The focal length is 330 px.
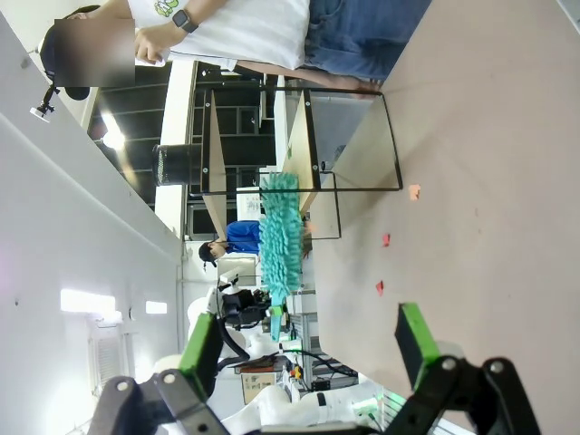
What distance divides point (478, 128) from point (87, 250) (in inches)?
117.71

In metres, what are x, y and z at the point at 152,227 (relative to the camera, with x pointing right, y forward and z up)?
(-1.958, 4.350, -0.050)

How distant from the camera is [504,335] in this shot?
0.292m

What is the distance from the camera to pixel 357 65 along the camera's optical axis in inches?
28.80

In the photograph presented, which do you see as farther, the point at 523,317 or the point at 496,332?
the point at 496,332

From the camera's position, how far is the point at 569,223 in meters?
0.210

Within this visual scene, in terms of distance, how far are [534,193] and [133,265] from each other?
13.074 ft

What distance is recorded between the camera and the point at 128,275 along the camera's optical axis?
11.188ft

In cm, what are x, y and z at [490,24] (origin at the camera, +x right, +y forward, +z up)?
(22.7, 27.1, 22.8)

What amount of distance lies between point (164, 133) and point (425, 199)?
572.1 cm

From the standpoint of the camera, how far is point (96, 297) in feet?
8.477

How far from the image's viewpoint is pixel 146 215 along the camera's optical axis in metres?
4.087

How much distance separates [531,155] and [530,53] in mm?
104

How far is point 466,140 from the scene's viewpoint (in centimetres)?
35.9

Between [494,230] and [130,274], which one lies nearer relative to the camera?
[494,230]

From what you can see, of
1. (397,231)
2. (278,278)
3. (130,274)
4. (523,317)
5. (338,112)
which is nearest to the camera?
(523,317)

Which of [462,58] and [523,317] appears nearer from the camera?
[523,317]

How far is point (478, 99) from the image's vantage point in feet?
1.062

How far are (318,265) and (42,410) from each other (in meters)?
2.077

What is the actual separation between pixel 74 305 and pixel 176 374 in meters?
2.763

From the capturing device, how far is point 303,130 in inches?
22.50

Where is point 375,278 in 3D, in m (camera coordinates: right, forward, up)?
(0.182, 0.681, -0.117)

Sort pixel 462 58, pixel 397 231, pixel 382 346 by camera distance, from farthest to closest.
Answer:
pixel 382 346 > pixel 397 231 > pixel 462 58
